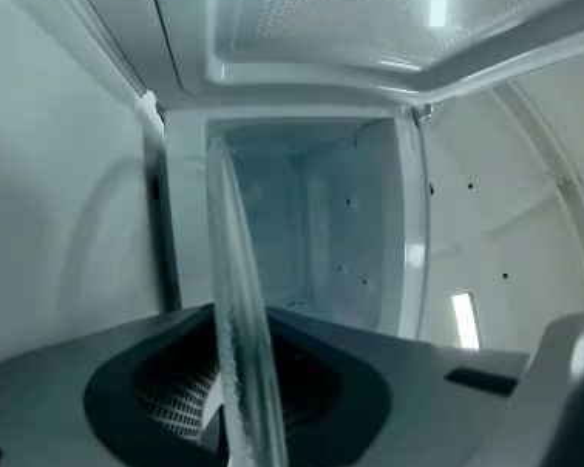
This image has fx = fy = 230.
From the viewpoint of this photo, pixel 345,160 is 30.0cm away.
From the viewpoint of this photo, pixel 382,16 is 8.0cm away.
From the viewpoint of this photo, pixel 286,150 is 38.5cm away.
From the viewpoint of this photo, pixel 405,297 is 23.4cm away.
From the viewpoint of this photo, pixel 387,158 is 22.2cm away.
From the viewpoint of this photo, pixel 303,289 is 46.8cm away.
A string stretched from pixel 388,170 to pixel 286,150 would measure 20.8cm.
